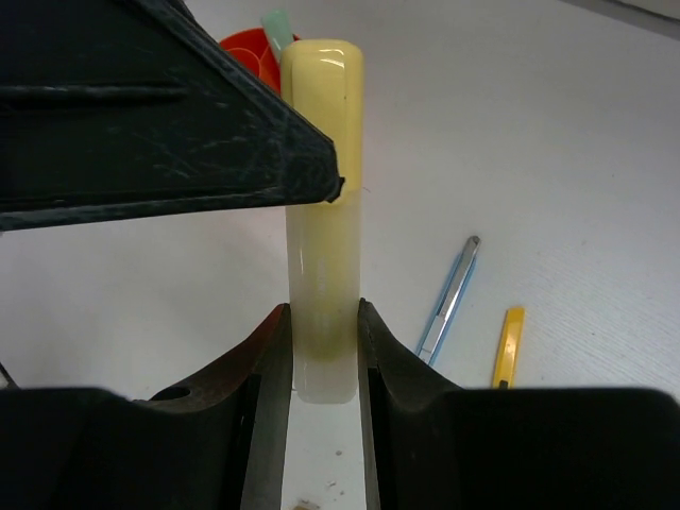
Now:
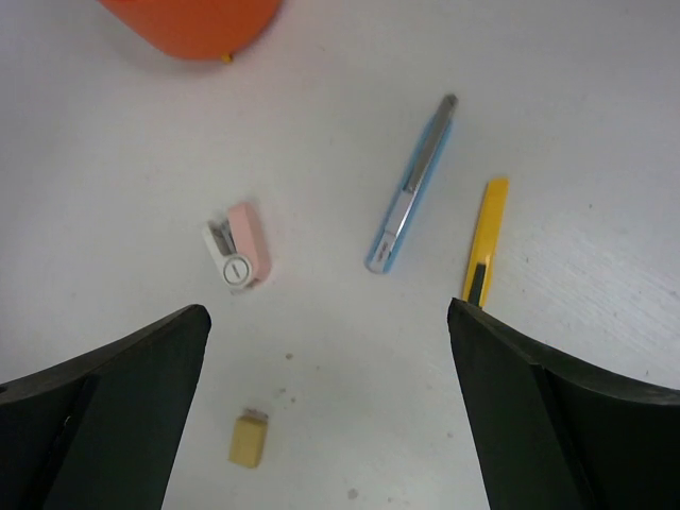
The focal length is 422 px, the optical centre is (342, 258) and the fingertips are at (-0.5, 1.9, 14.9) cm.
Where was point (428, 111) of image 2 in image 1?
[456, 248]
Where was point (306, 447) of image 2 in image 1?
out of view
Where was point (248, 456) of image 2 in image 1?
out of view
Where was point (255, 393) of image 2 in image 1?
[308, 486]
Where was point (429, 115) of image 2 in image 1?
[457, 252]
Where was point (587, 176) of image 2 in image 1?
[588, 309]
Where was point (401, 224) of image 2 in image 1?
[435, 343]
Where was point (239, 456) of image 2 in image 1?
out of view
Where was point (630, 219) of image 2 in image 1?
[626, 346]
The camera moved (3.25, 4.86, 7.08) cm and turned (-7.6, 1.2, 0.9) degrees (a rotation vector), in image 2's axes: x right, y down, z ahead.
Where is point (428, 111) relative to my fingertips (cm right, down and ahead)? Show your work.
In image 1: (456, 248)
Lens distortion: small
Without the rotation = (456, 248) rotated by (7.6, -1.2, -0.9) degrees = (447, 190)
Disparity in y = 190 - 111 = 79 px
Pixels from centre = 190 - 258 = -68 px
Depth = (focal length * move down - pixels from centre * move ahead) / disparity = (422 * 4.86 - (-68) * 7.08) / 79 = (2050.92 - (-481.44)) / 79 = 2532.36 / 79 = 32.1 cm
Right of the camera = (x - centre x) * depth / focal length = (428 - 342) * 32.1 / 422 = 6.5 cm
Down from the camera = (y - centre y) * depth / focal length = (111 - 258) * 32.1 / 422 = -11.2 cm
Offset = (right, down, depth) - fingertips = (6.5, -11.2, 32.1) - (-0.5, 1.9, 14.9) = (7.0, -13.1, 17.2) cm
Between the fingers? no
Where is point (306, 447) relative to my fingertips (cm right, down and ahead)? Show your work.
In image 1: out of view, so can't triangulate
Depth by eye: about 31.1 cm
Right of the camera: about -2.6 cm
Down from the camera: about 14.1 cm
Offset = (right, down, depth) - fingertips = (-2.6, 14.1, 31.1) - (-0.5, 1.9, 14.9) = (-2.1, 12.2, 16.2) cm
Between the fingers? no
